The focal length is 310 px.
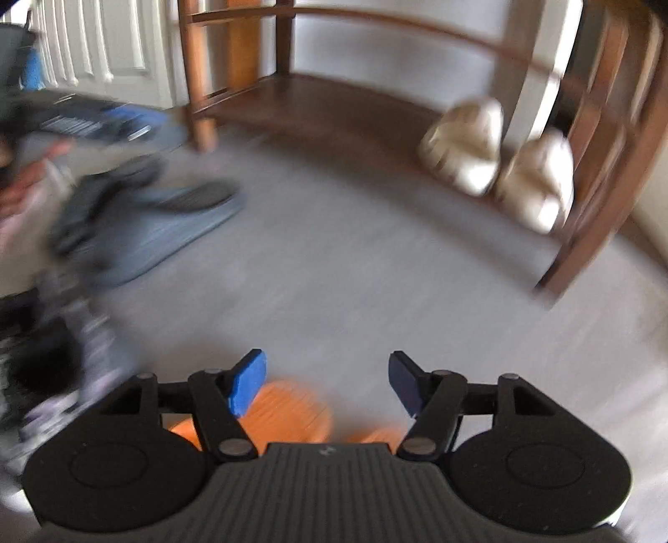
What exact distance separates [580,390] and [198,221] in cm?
52.8

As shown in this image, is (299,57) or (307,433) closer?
(307,433)

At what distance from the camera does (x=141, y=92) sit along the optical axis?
512 mm

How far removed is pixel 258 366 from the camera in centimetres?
11.3

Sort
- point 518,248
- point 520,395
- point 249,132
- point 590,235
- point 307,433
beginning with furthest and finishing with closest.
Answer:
point 249,132 > point 518,248 > point 590,235 > point 307,433 > point 520,395

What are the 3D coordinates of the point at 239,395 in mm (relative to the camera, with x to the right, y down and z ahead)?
(-28, 35, 90)

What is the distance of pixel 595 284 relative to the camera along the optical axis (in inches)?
15.24

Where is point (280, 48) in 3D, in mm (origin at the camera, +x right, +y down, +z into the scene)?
(-110, -531, 548)

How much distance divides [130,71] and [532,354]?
3.043ft

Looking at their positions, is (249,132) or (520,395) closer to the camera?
(520,395)

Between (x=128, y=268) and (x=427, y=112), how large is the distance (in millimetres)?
550

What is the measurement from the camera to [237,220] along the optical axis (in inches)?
16.29

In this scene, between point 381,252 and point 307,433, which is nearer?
point 307,433

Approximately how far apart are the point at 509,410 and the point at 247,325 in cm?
28.1

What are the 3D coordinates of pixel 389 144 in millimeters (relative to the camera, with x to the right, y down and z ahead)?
(82, -190, 389)

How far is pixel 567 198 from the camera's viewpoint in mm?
286

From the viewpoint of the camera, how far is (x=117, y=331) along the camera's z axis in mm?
294

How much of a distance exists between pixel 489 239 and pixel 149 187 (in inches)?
22.17

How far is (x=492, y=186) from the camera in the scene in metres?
0.333

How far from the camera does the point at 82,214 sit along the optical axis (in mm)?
343

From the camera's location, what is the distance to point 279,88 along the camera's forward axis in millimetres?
545

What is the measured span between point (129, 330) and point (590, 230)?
21.53 inches

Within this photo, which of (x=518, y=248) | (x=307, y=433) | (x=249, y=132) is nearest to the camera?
(x=307, y=433)
